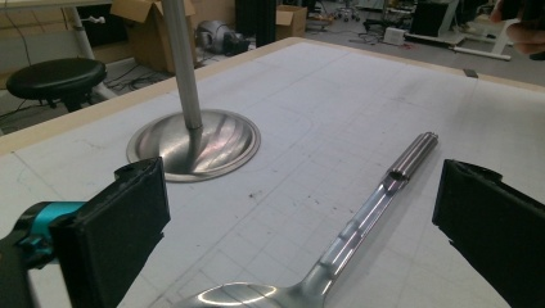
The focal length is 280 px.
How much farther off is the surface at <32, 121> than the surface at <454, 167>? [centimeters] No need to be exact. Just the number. 147
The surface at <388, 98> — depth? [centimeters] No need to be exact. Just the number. 44
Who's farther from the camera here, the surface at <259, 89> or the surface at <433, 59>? surface at <433, 59>
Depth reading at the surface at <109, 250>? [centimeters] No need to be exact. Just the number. 6
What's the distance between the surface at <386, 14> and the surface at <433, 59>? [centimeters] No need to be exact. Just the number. 148
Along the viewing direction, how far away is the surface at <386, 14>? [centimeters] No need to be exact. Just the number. 375
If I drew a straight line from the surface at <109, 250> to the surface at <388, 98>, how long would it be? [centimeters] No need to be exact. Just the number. 45
